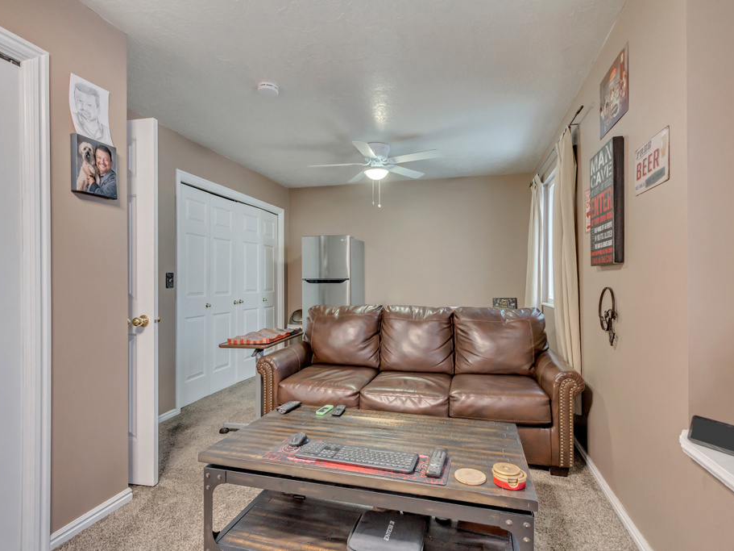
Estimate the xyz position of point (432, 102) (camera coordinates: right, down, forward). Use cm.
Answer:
(49, -129, 272)

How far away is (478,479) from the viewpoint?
1216mm

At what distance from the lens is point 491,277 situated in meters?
4.71

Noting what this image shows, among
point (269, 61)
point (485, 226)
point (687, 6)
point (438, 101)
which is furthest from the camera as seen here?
point (485, 226)

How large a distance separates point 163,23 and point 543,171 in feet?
11.2

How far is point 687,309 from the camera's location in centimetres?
122

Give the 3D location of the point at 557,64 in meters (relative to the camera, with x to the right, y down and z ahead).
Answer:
(1.18, -1.30, 2.23)

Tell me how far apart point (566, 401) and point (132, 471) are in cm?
256

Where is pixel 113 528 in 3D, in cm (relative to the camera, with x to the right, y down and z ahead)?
(-120, 119, 179)

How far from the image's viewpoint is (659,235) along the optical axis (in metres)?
1.41

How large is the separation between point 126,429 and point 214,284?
2080 mm

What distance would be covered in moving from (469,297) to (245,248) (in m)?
2.87

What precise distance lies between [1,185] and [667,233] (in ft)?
8.48

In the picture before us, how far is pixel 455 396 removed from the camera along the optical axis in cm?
232

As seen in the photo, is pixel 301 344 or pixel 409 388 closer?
pixel 409 388

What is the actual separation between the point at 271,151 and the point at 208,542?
334 centimetres

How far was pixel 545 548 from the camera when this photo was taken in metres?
1.56

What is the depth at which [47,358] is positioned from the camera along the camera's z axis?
1.63 meters

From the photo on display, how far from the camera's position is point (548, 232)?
3.83 meters

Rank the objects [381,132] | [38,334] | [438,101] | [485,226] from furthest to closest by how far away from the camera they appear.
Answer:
[485,226]
[381,132]
[438,101]
[38,334]

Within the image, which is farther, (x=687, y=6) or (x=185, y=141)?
(x=185, y=141)

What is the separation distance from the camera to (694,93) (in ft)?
3.98

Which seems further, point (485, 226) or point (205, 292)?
point (485, 226)
